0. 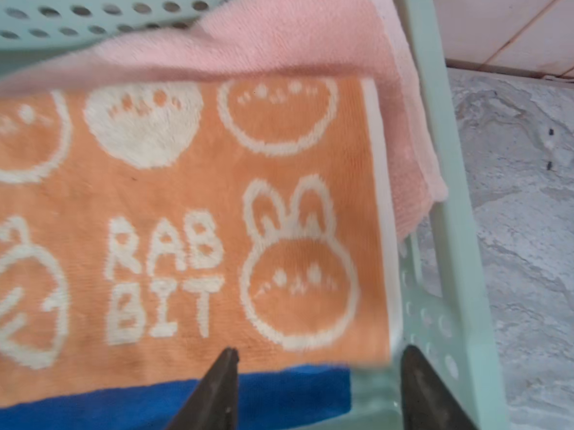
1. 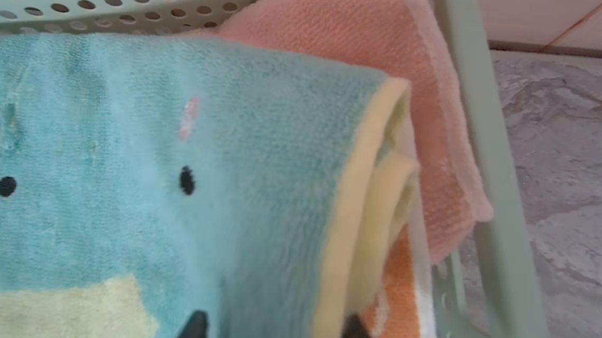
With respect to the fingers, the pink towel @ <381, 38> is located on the right.
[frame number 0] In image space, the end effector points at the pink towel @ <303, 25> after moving up.
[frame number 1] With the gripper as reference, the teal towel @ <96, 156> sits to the left.
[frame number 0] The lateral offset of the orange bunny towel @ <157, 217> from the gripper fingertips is 7 cm to the left.
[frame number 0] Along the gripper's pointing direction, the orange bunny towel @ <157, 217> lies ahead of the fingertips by 6 cm.
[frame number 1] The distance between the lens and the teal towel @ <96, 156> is 15 cm.
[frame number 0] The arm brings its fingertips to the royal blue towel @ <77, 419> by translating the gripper 11 cm to the left, 7 cm down and 2 cm forward.
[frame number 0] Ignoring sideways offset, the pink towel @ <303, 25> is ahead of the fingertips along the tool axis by 9 cm.
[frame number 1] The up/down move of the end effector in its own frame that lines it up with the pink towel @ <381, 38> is 6 cm up.
